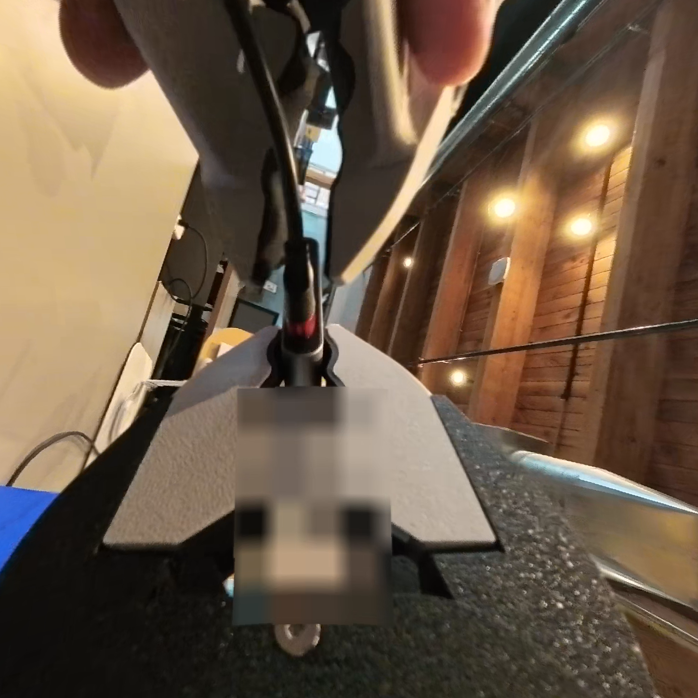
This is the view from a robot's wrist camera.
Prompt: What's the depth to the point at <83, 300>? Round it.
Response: I'd estimate 13 inches.

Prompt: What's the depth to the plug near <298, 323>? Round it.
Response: I'd estimate 4 inches.

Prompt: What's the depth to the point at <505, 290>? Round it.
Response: I'd estimate 153 inches.

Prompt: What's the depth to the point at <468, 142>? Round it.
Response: I'd estimate 202 inches.

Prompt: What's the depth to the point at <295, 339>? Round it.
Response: I'd estimate 4 inches.

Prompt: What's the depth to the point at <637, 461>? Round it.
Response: I'd estimate 100 inches.

